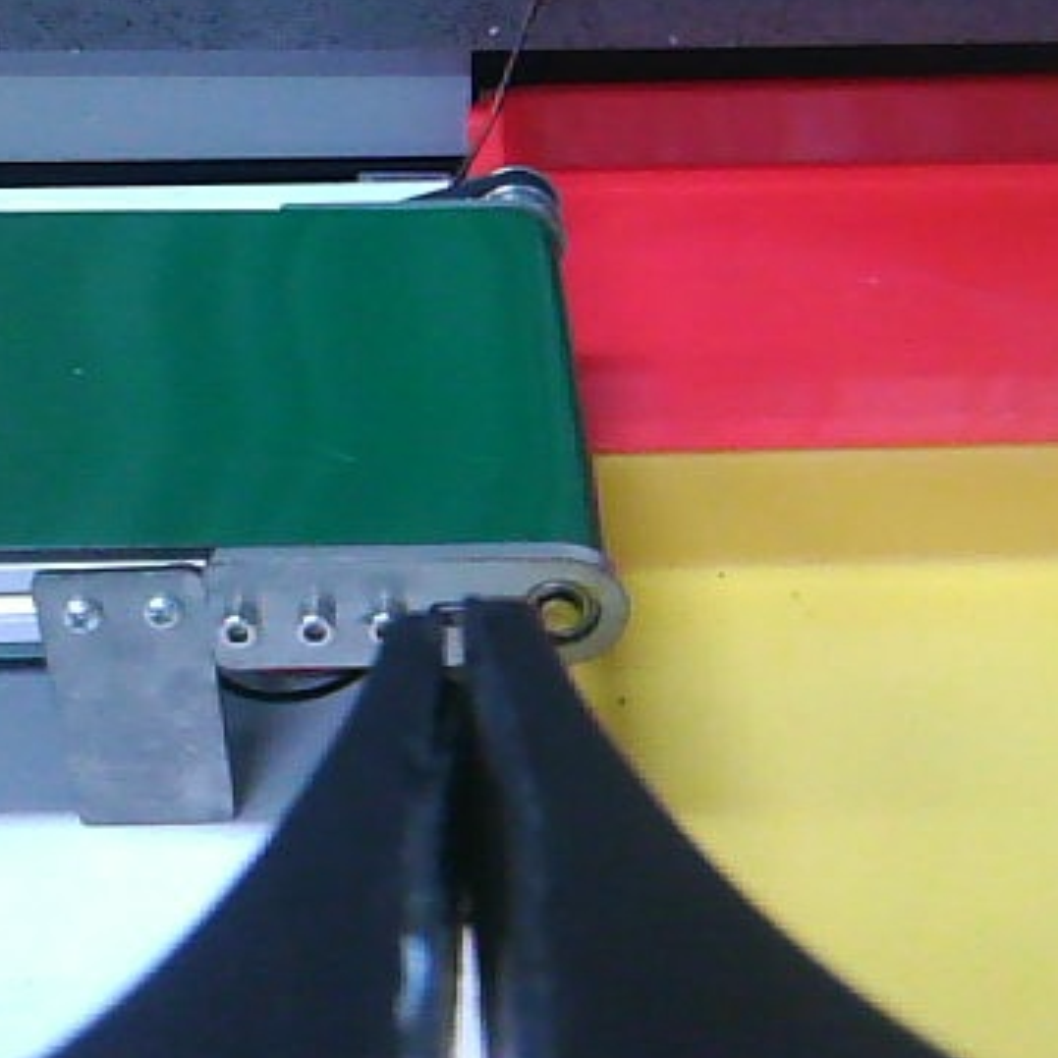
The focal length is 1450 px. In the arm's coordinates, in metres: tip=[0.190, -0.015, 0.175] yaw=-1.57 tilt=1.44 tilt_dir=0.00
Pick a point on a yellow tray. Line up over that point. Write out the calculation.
Yellow tray: pixel (988, 685)
Spot straight below the gripper: below the image
Error right in the image ≈ 0.118 m
Error up in the image ≈ 0.175 m
Image right, in the arm's axes = (cos(yaw), sin(yaw)) = (cos(-1.57), sin(-1.57)) = (0.001, -1.000)
Image up, in the arm's axes = (-sin(yaw), cos(yaw)) = (1.000, 0.001)
Move = error right * image right + error up * image up = 0.118 * (0.001, -1.000) + 0.175 * (1.000, 0.001) = (0.175, -0.118) m
Target = tip + move = (0.190, -0.015) + (0.175, -0.118) = (0.365, -0.133) m
Distance to move = sqrt(0.175^2 + (-0.118)^2) = 0.211 m
Lined up before the move (within 0.02 m)? 0.211 >= 0.02, so no
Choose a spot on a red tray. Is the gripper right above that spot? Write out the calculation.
Red tray: pixel (929, 257)
Spot straight below the gripper: below the image
Error right in the image ≈ 0.166 m
Error up in the image ≈ 0.388 m
Image right, in the arm's axes = (cos(yaw), sin(yaw)) = (cos(-1.57), sin(-1.57)) = (0.001, -1.000)
Image up, in the arm's axes = (-sin(yaw), cos(yaw)) = (1.000, 0.001)
Move = error right * image right + error up * image up = 0.166 * (0.001, -1.000) + 0.388 * (1.000, 0.001) = (0.388, -0.166) m
Target = tip + move = (0.190, -0.015) + (0.388, -0.166) = (0.578, -0.181) m
Distance to move = sqrt(0.388^2 + (-0.166)^2) = 0.422 m
Lined up (within 0.02 m)? 0.422 >= 0.02, so no
